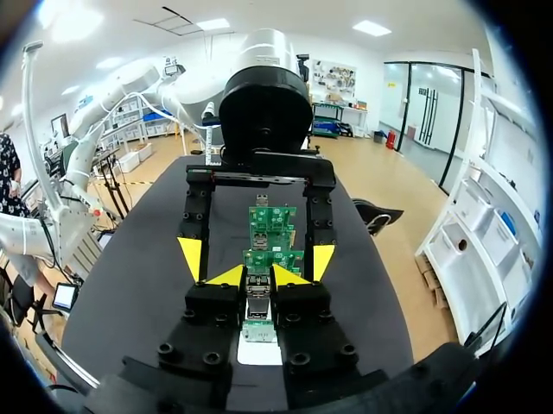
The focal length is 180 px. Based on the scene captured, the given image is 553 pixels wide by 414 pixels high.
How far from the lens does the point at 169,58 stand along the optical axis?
9.796 feet

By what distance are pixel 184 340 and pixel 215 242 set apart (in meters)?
0.346

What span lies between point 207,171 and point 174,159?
3.012 m

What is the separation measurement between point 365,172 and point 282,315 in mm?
2764

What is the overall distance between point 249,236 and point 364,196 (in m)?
1.887

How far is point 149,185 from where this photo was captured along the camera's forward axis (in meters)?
2.065

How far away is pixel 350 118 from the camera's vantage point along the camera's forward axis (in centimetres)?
388.9

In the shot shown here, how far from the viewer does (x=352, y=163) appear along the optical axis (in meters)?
2.587

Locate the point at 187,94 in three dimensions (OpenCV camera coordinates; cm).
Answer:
(-12.2, -16.9, 23.3)

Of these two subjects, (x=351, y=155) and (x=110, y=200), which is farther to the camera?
(x=351, y=155)

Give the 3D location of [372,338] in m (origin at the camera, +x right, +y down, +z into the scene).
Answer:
(0.177, 0.227, 0.196)

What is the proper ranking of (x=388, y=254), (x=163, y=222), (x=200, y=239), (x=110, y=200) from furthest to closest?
(x=110, y=200) → (x=388, y=254) → (x=163, y=222) → (x=200, y=239)

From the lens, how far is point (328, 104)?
3545 mm

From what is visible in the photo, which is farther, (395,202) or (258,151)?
(395,202)

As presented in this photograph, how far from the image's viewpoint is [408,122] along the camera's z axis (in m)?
3.010

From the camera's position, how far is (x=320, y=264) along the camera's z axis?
13.2 centimetres

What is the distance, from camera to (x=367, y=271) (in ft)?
1.021

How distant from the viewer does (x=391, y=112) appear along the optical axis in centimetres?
338.9

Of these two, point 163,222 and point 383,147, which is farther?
point 383,147

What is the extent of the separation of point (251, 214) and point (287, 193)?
30.4cm

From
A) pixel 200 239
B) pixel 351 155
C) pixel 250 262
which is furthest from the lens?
pixel 351 155

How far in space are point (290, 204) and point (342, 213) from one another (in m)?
0.146

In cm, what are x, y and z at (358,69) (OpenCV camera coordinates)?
(225.1, -321.3, 313.5)
